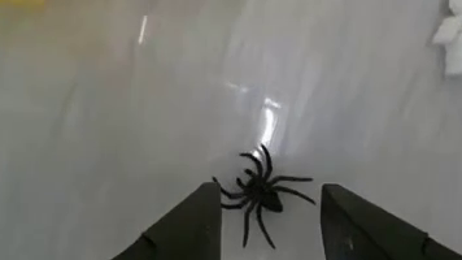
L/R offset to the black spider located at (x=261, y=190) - left: 0.1 centimeters
